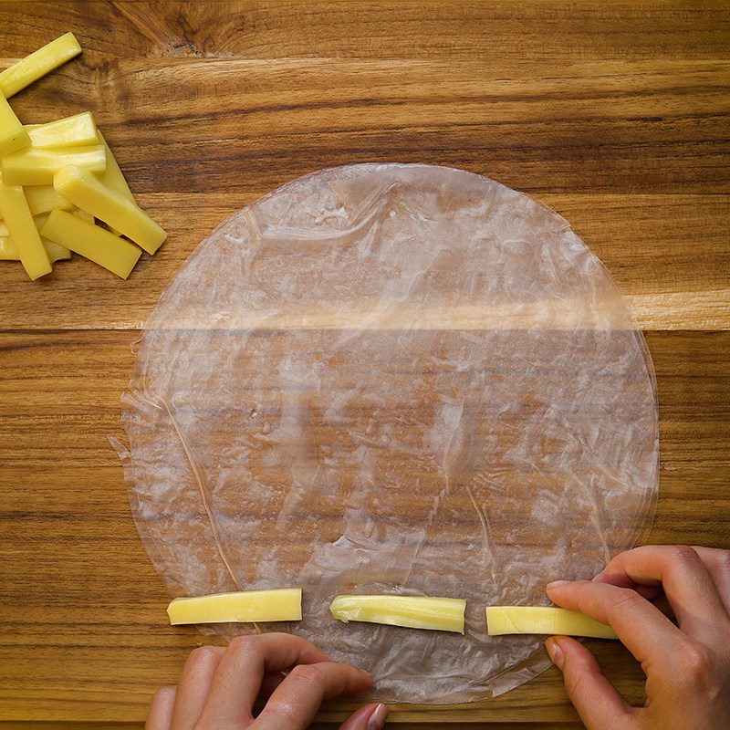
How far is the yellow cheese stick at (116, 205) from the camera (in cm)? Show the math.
Edge pixels: (58, 171), (161, 245)
Physical size ≈ 5.3 cm
Size in pixels = √((161 - 58)² + (245 - 171)²) = 127 px
Focal length ≈ 1000 px
Distance from the camera = focal length · physical size / size in pixels = 1000 · 5.3 / 127 = 41.7 cm
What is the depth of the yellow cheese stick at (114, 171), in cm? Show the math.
Edge pixels: (98, 129), (135, 204)
Physical size ≈ 3.5 cm
Size in pixels = √((135 - 98)² + (204 - 129)²) = 84 px
Distance from the camera = focal length · physical size / size in pixels = 1000 · 3.5 / 84 = 41.7 cm
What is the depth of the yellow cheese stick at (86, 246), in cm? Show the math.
Edge pixels: (44, 218), (135, 265)
Physical size ≈ 4.3 cm
Size in pixels = √((135 - 44)² + (265 - 218)²) = 102 px
Distance from the camera = focal length · physical size / size in pixels = 1000 · 4.3 / 102 = 42.2 cm
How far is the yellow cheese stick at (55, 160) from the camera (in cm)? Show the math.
Edge pixels: (0, 169), (106, 162)
Physical size ≈ 4.4 cm
Size in pixels = √((106 - 0)² + (169 - 162)²) = 106 px
Distance from the camera = focal length · physical size / size in pixels = 1000 · 4.4 / 106 = 41.5 cm
